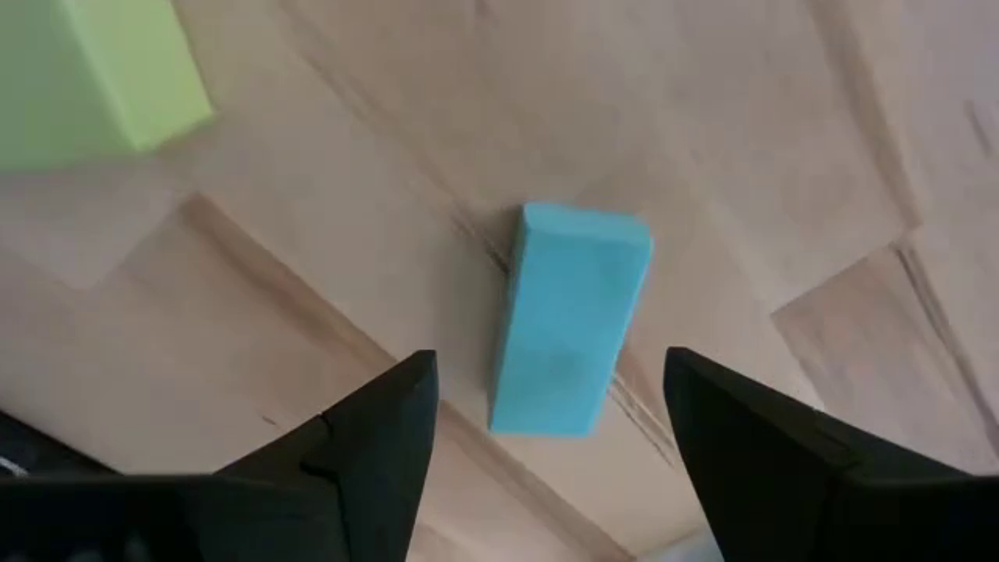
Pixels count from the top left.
required jaw opening for the teal block at pixel (584, 248)	2.9 cm
the teal block at pixel (584, 248) depth from viewpoint	11.2 cm
